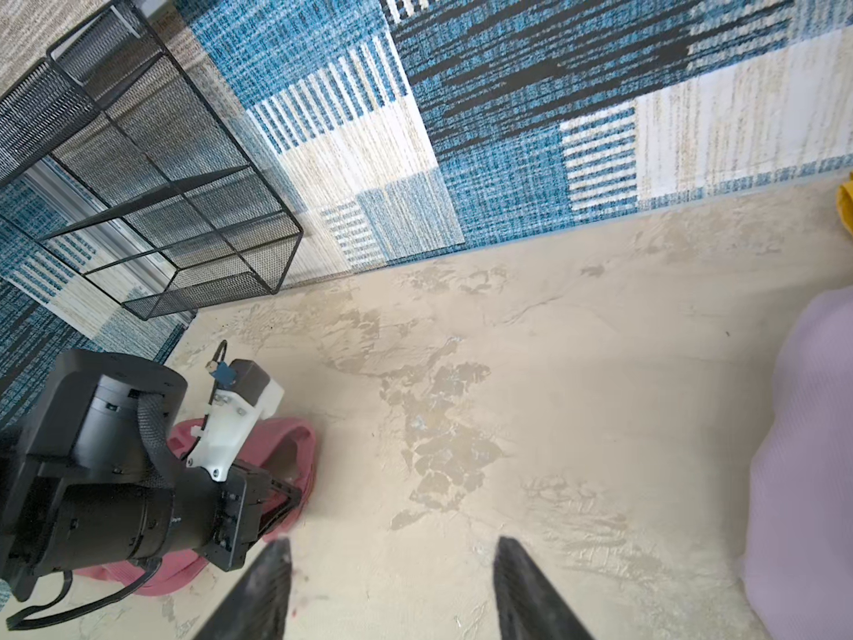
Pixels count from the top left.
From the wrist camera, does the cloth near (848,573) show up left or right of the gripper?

right

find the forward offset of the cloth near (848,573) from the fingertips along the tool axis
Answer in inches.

2.4 inches

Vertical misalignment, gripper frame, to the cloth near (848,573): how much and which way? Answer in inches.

3.7 inches down

